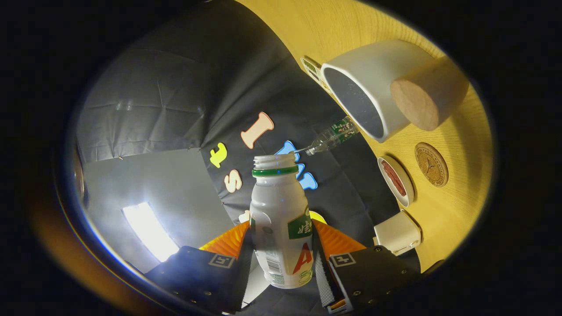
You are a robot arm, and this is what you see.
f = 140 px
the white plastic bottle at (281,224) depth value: 0.097 metres
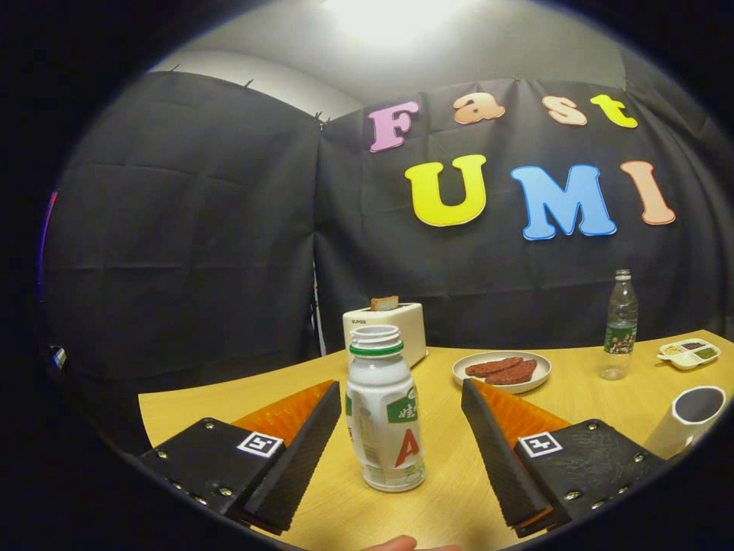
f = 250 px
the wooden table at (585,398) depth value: 0.227 metres
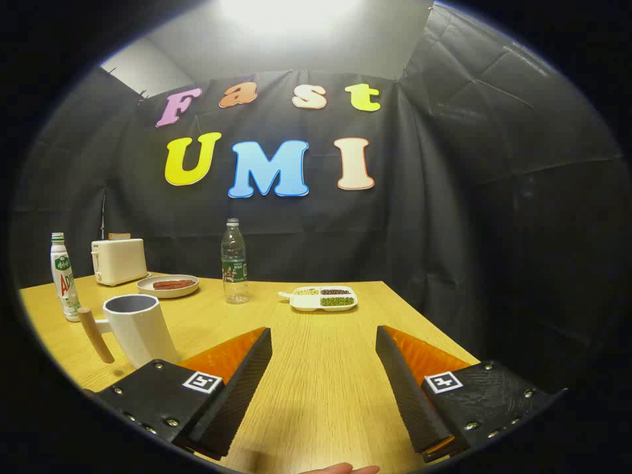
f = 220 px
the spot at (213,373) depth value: 0.075 metres
